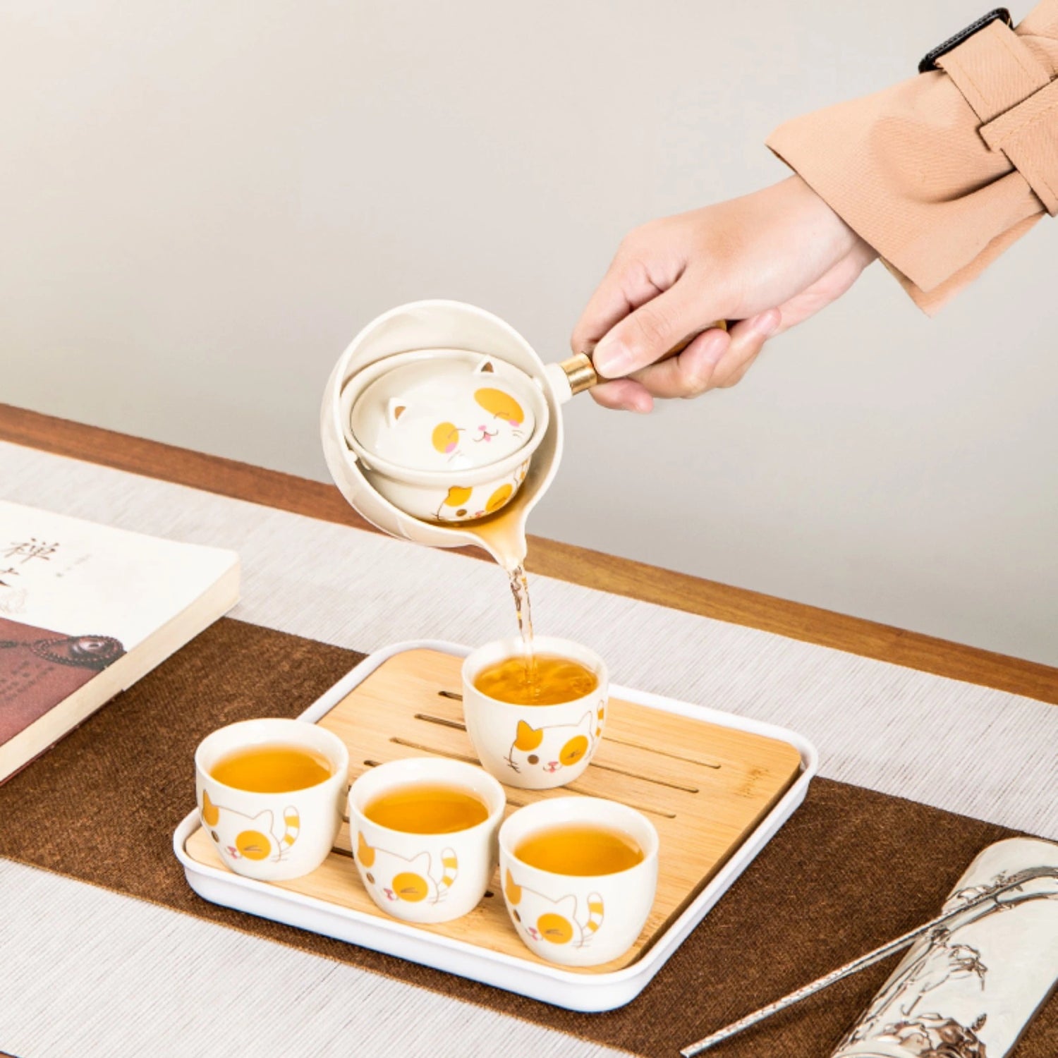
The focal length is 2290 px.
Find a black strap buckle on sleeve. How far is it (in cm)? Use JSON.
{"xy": [963, 36], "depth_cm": 105.1}
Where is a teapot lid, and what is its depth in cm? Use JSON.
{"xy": [444, 410], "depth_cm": 87.2}
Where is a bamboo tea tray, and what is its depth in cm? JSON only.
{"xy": [634, 768], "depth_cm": 96.4}
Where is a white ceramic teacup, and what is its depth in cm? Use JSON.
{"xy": [578, 898], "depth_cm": 81.7}
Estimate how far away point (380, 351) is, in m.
0.903
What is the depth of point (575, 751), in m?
0.924
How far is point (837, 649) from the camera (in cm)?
111.1
